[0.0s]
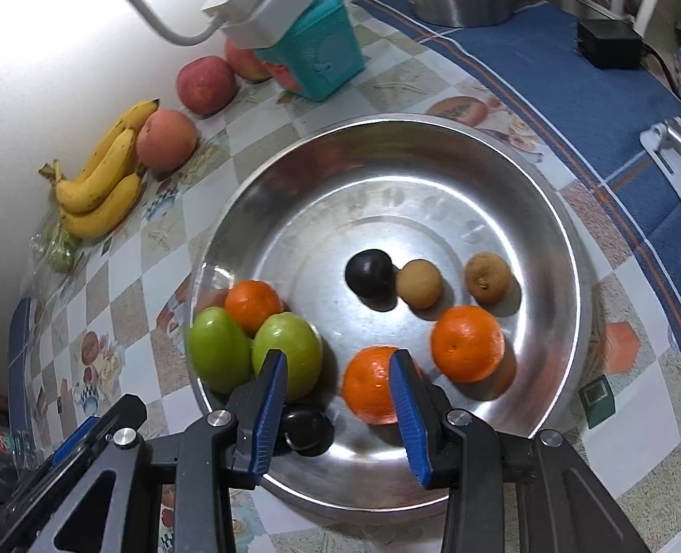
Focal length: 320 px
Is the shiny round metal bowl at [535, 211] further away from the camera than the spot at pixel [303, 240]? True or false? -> False
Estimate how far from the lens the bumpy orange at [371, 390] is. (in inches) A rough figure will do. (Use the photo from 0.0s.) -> 5 inches
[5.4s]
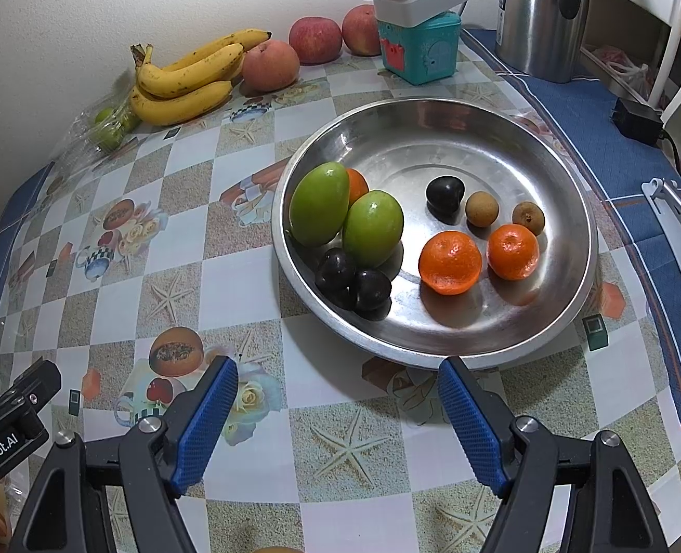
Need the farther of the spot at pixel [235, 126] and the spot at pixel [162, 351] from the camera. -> The spot at pixel [235, 126]
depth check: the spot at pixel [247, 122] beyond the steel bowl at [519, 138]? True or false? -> True
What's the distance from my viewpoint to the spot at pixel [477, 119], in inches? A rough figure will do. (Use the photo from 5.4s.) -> 10 inches
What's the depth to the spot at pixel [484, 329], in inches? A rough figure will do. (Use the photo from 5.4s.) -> 7 inches
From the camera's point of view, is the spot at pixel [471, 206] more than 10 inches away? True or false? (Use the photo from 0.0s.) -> False
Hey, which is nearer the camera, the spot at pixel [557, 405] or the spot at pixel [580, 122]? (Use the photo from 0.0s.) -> The spot at pixel [557, 405]
